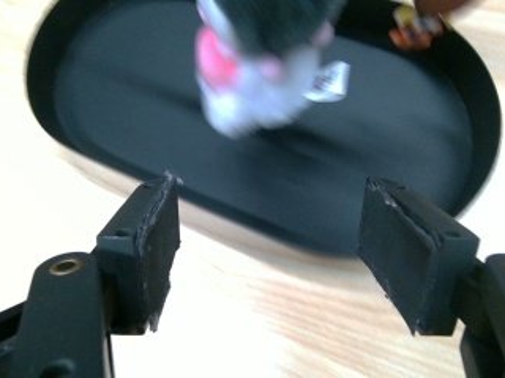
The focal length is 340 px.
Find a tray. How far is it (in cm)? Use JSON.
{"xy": [106, 118], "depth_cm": 24.3}
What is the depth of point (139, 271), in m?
0.072
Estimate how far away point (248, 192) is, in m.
0.211
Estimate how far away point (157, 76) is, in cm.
24.3
